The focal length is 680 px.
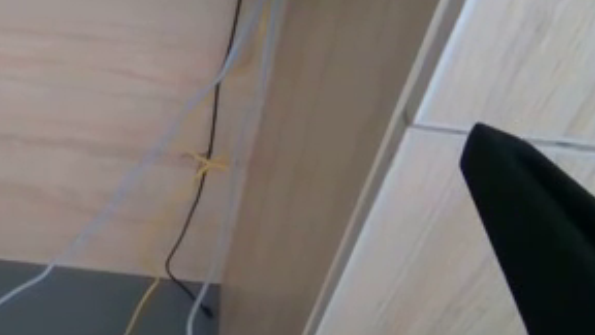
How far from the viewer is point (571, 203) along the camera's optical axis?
0.391ft

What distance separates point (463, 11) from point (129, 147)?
74.0 cm

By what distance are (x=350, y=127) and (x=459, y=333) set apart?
182 millimetres

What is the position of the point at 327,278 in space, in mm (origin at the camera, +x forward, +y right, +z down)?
(549, 20, 85)

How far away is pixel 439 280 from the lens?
1.715 feet

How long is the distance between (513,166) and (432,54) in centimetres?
29.2

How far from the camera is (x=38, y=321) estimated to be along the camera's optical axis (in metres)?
1.12

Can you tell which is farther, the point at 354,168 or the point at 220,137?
the point at 220,137

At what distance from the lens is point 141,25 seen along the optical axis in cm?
89.8

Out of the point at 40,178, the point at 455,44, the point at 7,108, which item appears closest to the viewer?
the point at 455,44

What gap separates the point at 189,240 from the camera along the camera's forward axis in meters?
1.17

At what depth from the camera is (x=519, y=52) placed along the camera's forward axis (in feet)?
1.29

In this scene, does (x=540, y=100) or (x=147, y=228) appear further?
(x=147, y=228)

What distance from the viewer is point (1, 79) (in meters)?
0.94

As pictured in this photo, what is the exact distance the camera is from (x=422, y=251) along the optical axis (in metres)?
0.50

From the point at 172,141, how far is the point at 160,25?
201 mm

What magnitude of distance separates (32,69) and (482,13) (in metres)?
0.72

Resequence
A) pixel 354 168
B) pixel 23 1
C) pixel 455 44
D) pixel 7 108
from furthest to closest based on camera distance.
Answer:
pixel 7 108 > pixel 23 1 > pixel 354 168 > pixel 455 44

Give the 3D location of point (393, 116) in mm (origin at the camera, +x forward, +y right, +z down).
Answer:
(450, 57, -32)

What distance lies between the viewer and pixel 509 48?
0.39m

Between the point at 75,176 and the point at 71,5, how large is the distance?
1.020ft

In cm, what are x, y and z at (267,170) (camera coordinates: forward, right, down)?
(88.5, -4.1, 0.4)

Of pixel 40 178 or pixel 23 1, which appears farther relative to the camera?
pixel 40 178
